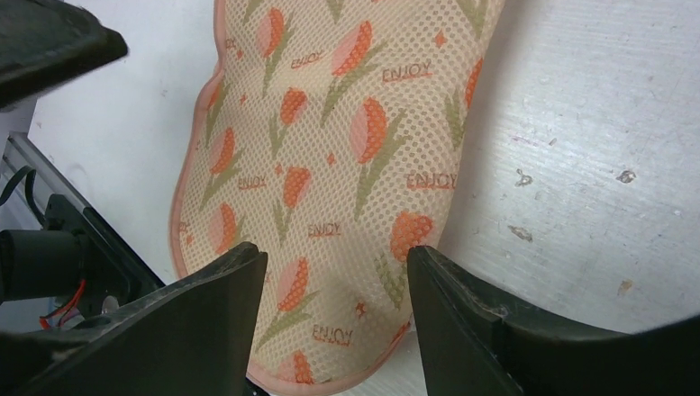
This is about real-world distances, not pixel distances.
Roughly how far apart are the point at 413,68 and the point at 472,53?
0.081ft

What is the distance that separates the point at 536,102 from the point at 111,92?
0.397 m

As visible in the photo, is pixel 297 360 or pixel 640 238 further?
pixel 297 360

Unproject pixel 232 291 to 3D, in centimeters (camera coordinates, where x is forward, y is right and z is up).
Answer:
(11.0, -3.3, -2.7)

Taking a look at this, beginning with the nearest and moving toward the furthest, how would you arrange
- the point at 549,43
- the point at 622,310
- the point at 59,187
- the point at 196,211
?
the point at 622,310 < the point at 549,43 < the point at 196,211 < the point at 59,187

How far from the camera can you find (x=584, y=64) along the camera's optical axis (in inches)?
6.51

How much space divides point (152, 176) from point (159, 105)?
0.207 ft

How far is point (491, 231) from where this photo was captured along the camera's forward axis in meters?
0.179

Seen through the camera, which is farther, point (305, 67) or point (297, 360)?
point (305, 67)

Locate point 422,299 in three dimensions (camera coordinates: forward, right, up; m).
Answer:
(0.128, 0.024, -0.033)

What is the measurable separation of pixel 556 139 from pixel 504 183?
28 mm

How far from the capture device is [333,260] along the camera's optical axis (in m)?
0.180

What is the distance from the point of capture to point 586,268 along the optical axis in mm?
157

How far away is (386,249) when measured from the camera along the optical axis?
165mm

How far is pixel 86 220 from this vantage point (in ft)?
1.242

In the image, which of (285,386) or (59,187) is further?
(59,187)

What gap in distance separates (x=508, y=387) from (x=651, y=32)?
160 millimetres

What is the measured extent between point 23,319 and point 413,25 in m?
0.500

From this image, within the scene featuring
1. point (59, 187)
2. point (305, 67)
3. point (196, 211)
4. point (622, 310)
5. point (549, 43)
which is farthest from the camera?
point (59, 187)

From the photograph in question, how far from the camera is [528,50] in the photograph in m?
0.178

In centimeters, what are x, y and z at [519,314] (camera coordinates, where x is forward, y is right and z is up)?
(7.9, 3.4, -2.4)

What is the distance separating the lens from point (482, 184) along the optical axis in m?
0.183

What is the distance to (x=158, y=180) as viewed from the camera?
329 millimetres
